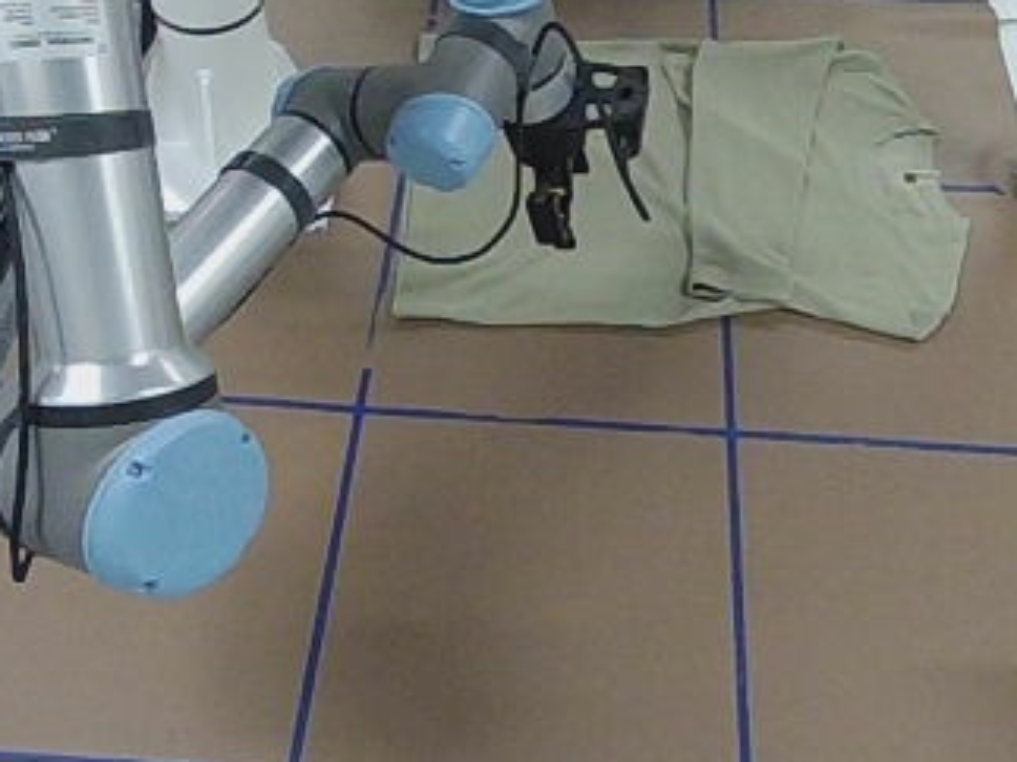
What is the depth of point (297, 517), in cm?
117.4
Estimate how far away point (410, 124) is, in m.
0.868
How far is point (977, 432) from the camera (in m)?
1.234
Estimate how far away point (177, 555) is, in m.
0.683
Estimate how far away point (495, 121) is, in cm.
89.3
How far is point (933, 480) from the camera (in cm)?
119.8
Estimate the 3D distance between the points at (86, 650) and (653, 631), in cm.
53.2
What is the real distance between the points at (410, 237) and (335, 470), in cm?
34.1
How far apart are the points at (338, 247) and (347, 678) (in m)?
0.556
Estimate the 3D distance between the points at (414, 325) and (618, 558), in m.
0.370
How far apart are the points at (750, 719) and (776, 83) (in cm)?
90.3
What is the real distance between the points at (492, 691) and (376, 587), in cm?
15.6
